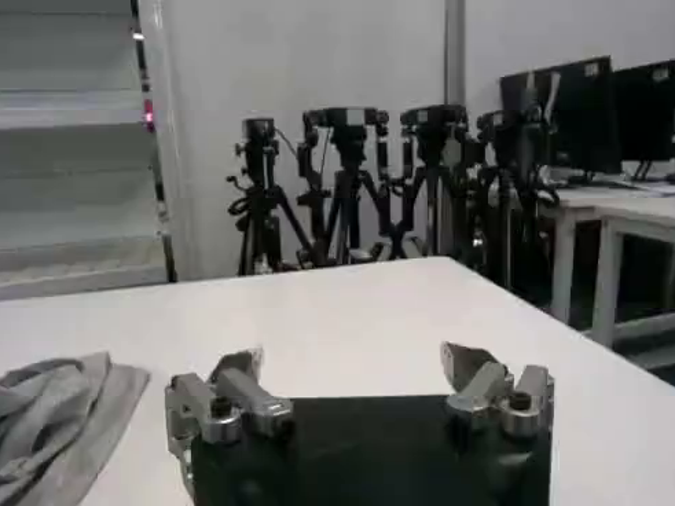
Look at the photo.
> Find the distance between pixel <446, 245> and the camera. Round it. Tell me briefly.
About 1.38 meters from the camera.
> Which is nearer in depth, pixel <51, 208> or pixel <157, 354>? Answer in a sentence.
I'd say pixel <157, 354>.
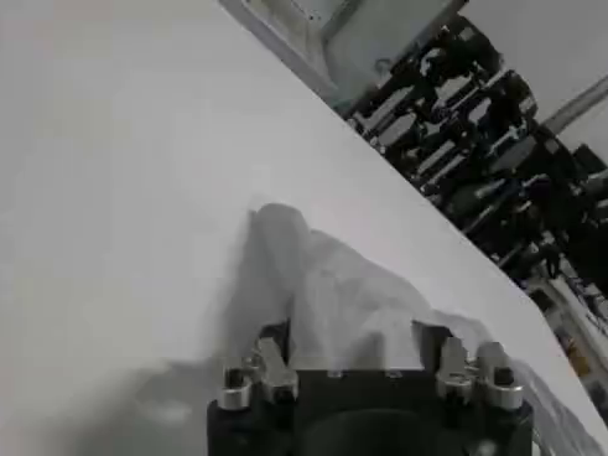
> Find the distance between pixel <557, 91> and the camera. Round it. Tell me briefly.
About 1.65 meters from the camera.
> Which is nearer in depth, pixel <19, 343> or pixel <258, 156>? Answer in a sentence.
I'd say pixel <19, 343>.
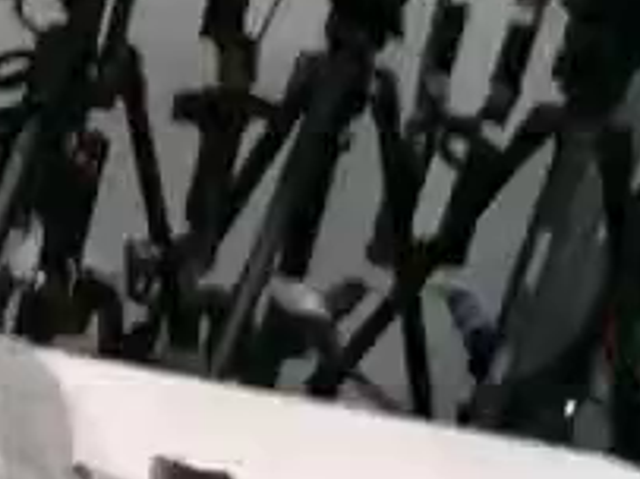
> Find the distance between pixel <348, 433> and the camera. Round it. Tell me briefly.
About 0.47 meters from the camera.
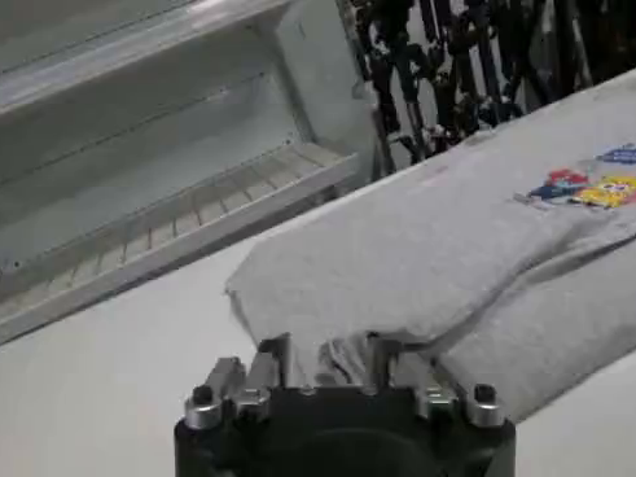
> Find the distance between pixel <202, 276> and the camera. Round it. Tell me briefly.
About 0.49 meters from the camera.
